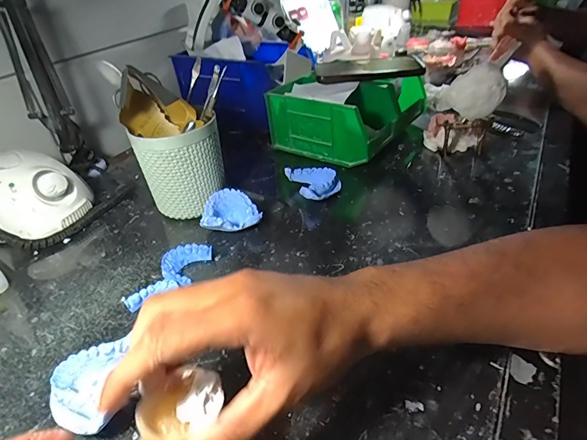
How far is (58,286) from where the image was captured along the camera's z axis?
38.7cm

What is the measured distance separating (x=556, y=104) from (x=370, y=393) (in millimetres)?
587

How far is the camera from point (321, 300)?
8.51 inches

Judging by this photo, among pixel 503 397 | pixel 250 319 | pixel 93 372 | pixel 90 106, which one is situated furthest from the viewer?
pixel 90 106

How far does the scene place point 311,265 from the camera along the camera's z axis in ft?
1.250

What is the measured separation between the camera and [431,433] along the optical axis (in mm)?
245

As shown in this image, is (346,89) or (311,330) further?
(346,89)

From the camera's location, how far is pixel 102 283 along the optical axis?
1.268ft

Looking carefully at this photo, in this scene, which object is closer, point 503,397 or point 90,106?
point 503,397

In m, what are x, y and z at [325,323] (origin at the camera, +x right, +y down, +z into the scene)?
(0.017, 0.057, 0.211)

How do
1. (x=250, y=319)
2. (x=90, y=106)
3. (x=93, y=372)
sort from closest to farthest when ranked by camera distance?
(x=250, y=319) → (x=93, y=372) → (x=90, y=106)

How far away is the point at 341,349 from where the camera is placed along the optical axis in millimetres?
211

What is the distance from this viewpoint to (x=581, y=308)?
24.9 cm

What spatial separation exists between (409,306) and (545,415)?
0.121 meters

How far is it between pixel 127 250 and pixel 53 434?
23.9cm

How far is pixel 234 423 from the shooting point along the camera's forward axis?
194mm

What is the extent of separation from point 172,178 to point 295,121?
0.686ft

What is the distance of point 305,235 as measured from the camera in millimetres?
418

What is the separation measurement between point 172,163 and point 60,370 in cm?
21.7

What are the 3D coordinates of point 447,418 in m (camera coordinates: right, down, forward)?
(0.102, 0.132, 0.254)

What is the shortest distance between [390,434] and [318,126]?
0.389 metres

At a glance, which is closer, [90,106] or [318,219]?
[318,219]

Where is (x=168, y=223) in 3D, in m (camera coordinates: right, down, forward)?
(-0.149, 0.004, 0.457)
